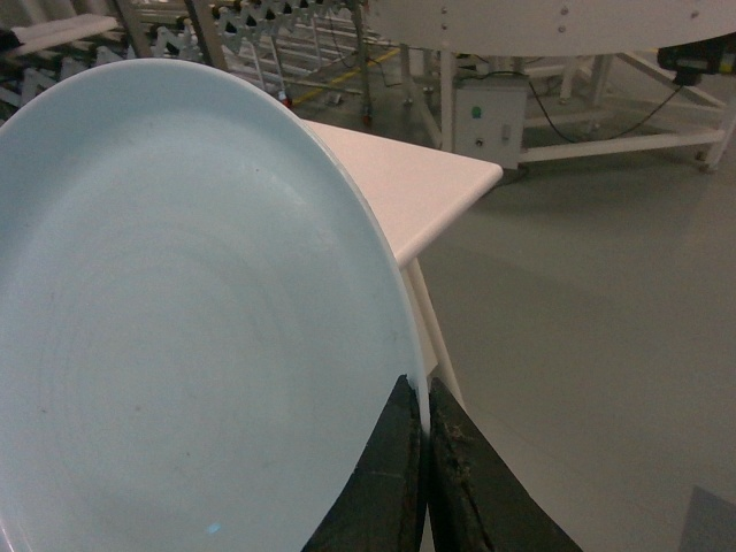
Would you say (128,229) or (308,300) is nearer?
(308,300)

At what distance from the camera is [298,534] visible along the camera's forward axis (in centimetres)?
11.4

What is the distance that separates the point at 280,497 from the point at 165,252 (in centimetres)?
7.6

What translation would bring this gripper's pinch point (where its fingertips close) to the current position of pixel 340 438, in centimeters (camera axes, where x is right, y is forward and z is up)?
(-1.8, 1.1, -1.4)

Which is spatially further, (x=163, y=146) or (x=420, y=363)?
(x=163, y=146)

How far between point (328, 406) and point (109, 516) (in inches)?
3.17

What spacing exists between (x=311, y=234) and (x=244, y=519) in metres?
0.077

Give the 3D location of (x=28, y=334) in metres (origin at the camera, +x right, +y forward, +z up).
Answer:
(-0.112, 0.148, -0.015)

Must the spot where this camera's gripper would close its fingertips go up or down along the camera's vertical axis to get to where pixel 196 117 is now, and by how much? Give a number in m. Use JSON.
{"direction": "up", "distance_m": 0.070}

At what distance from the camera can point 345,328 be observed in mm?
112

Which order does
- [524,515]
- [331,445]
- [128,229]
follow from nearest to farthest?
[524,515] → [331,445] → [128,229]

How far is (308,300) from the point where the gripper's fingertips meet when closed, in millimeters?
36

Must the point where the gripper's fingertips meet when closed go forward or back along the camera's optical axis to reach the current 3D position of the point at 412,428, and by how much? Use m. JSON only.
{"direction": "back", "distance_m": 0.022}

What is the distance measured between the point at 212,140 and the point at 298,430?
8.2 cm

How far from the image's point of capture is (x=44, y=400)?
145 millimetres

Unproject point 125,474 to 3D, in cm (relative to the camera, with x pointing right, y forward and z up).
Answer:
(-7.5, 13.7, -5.6)

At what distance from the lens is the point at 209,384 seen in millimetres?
128

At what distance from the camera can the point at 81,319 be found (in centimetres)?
14.5

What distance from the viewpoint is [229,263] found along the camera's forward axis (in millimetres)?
127

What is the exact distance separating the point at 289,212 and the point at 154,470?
86 millimetres

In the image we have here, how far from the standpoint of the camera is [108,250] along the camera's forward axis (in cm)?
14.2

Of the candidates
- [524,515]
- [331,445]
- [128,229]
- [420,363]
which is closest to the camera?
[524,515]

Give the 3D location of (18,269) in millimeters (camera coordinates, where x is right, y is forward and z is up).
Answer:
(-116, 149, 6)

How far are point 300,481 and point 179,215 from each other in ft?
0.266

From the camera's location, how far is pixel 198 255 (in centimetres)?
13.1

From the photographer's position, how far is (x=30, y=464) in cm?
14.4
